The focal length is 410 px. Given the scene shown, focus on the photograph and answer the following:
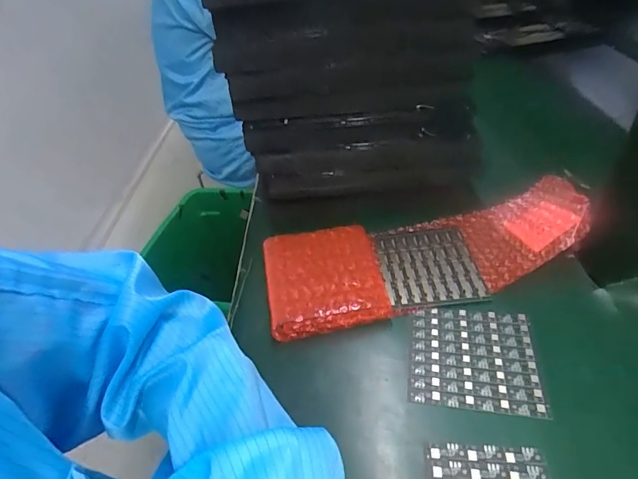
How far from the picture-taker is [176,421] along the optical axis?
26.0cm

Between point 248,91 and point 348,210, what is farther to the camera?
point 348,210

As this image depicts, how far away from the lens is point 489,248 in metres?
0.431

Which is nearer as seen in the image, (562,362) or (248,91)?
(562,362)

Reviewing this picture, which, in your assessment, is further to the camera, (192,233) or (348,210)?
(192,233)

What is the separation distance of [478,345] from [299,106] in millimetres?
281

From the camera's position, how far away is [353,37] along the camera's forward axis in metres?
0.382

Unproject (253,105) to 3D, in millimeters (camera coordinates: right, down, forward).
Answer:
(-66, -134, 405)

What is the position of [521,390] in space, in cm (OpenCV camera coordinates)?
(15.6, 11.6, 31.3)

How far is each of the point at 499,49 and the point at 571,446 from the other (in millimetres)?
913

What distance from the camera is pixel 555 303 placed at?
0.366m

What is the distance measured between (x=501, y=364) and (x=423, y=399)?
7.3cm

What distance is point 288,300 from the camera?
0.378 metres

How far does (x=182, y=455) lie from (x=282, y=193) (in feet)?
0.927

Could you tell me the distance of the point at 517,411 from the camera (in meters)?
0.302

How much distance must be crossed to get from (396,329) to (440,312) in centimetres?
4.4

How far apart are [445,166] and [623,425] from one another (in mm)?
272

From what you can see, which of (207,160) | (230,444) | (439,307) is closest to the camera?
(230,444)

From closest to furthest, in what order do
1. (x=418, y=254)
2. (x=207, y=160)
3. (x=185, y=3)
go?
(x=418, y=254)
(x=185, y=3)
(x=207, y=160)

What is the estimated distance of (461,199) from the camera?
462 millimetres

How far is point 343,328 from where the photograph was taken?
374mm

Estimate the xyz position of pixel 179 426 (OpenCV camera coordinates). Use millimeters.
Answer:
(-88, 119, 257)

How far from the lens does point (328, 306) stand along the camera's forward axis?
0.368m
